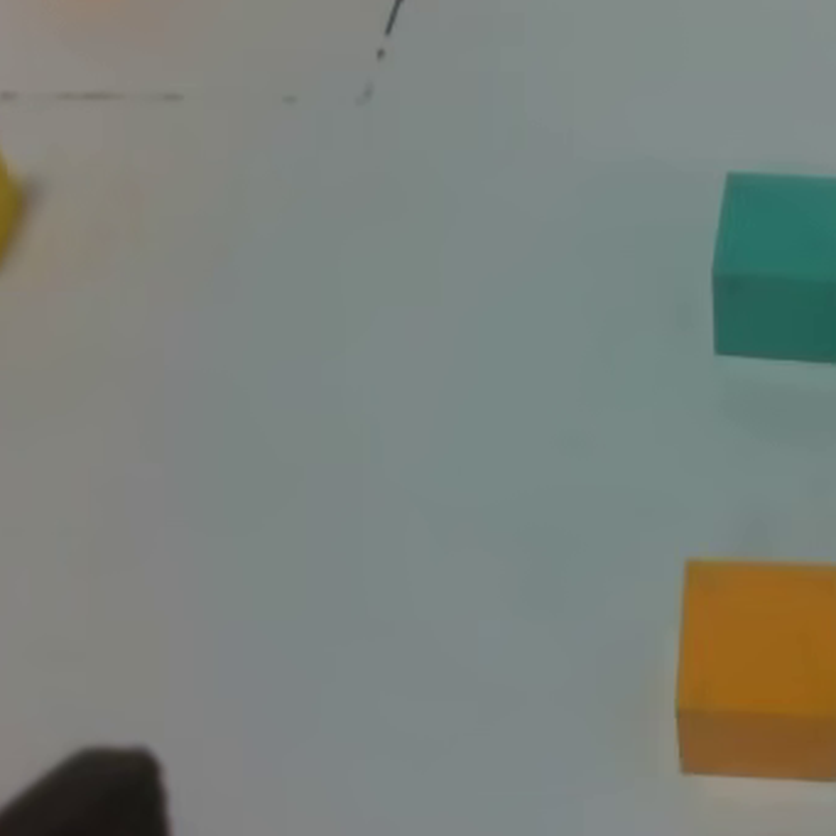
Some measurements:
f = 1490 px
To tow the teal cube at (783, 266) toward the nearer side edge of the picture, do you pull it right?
Yes.
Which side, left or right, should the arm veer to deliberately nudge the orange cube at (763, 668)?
Right.
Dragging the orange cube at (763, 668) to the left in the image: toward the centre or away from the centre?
Toward the centre.
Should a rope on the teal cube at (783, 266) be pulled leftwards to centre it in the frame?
Yes.
